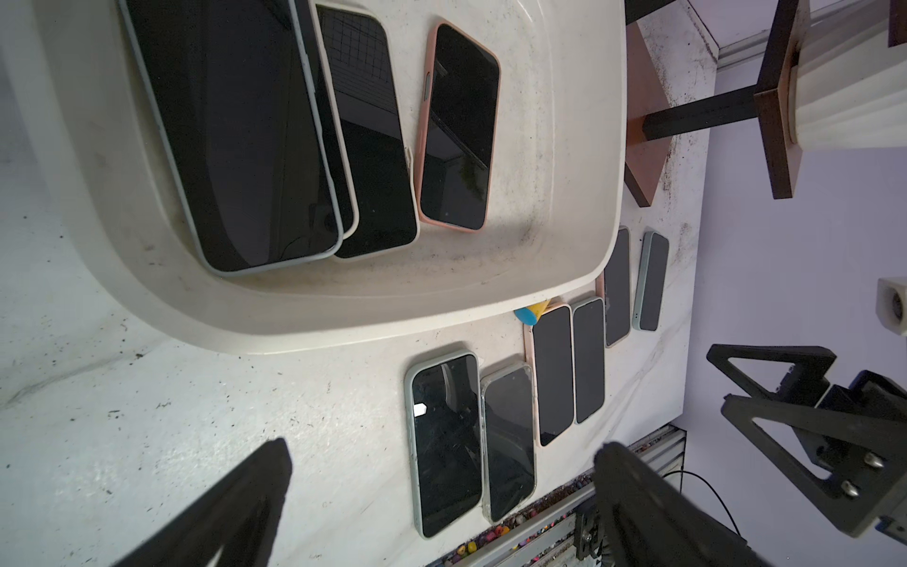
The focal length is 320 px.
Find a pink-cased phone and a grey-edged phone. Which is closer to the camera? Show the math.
Pink-cased phone: at (432, 36), depth ≈ 25.6 cm
Grey-edged phone: at (653, 262), depth ≈ 52.5 cm
Depths: 25.6 < 52.5
Answer: pink-cased phone
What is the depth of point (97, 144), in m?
0.117
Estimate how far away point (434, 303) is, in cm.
20.8
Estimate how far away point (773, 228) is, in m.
0.589
